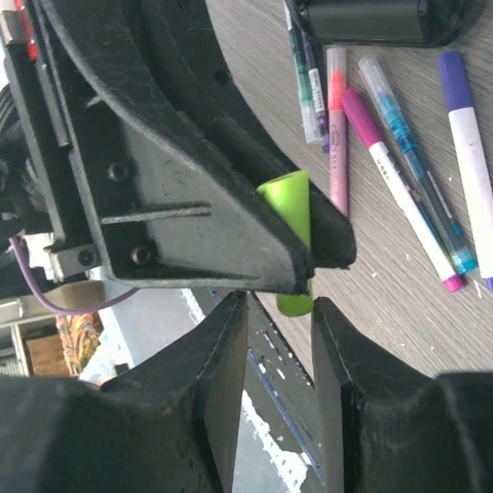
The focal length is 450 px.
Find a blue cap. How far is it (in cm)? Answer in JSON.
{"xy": [450, 62], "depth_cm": 22.3}
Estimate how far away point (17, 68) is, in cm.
14.6
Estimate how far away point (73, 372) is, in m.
3.638
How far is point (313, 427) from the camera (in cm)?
38.7
